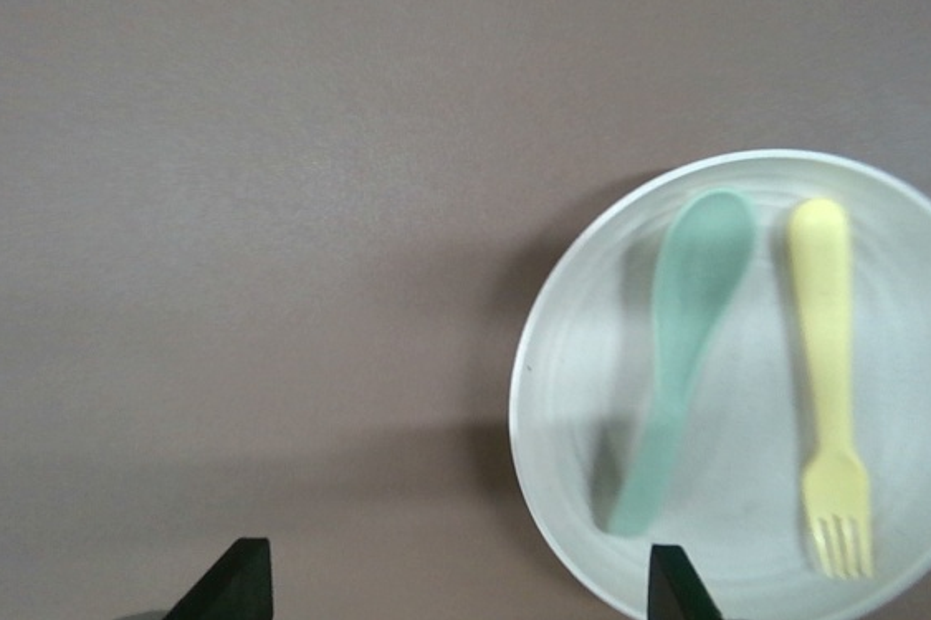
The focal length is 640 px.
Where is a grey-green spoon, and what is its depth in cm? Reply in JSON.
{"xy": [706, 247], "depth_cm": 24.7}
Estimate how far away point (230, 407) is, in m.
0.265
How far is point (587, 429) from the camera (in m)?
0.272
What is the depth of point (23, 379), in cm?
25.9
